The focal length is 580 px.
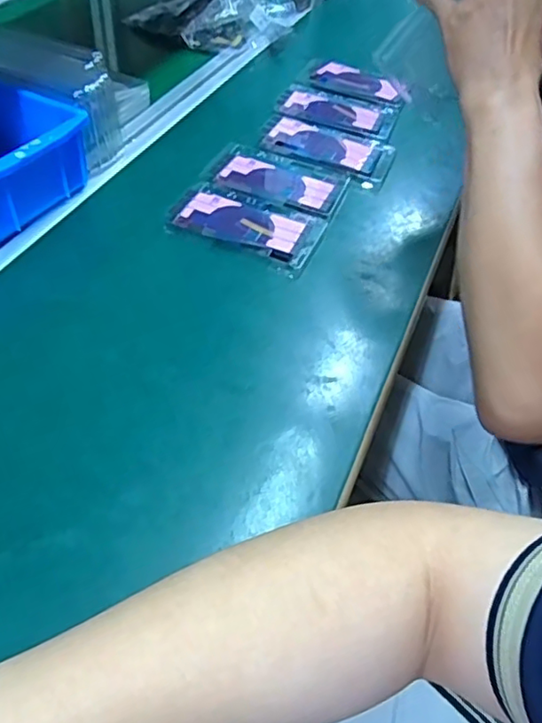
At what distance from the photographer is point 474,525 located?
0.27m

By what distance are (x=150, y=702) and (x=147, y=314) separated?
0.27 meters

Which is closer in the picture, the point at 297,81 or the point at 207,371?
the point at 207,371

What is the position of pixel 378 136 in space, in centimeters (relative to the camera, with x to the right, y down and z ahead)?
(11.3, -23.7, 60.9)

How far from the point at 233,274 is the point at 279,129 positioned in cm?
22.3

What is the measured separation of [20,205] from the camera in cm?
45.2

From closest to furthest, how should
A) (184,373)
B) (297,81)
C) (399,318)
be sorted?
(184,373) → (399,318) → (297,81)

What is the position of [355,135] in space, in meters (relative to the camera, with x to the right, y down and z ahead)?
(0.088, -0.235, 0.602)

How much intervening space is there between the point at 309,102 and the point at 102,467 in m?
0.49

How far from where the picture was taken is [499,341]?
337mm

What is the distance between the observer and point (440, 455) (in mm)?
613

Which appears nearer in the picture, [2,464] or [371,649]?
[371,649]

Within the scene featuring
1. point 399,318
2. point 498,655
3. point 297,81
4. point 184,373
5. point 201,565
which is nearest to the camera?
point 498,655

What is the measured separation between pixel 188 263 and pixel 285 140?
21.0 cm

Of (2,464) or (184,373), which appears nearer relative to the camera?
(2,464)

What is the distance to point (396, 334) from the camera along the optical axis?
42.4 centimetres

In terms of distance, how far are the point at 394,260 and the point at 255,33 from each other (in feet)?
1.38

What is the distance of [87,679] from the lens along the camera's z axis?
8.18 inches

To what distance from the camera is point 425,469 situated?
2.018 ft

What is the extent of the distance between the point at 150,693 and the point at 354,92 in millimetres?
641

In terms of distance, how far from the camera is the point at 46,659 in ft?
0.70

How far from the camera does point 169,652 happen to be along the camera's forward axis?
0.718 ft

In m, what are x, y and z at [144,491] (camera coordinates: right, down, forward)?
(-0.073, 0.075, 0.328)
